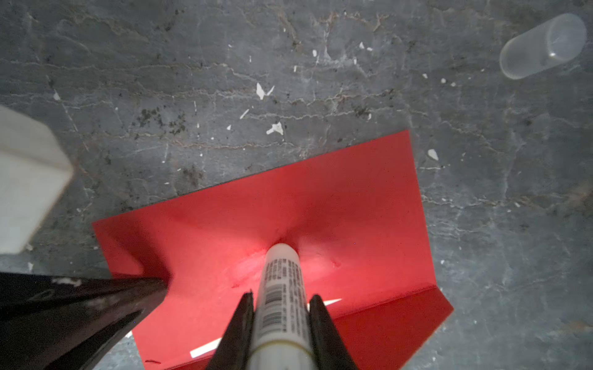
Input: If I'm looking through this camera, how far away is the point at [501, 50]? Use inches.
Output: 5.6
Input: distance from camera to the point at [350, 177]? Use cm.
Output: 14.4
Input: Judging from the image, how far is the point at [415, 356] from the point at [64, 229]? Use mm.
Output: 267
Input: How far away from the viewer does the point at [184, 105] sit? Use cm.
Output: 13.5
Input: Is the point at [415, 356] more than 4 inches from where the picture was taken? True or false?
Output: true
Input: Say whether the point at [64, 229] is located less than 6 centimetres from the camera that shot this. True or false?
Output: false
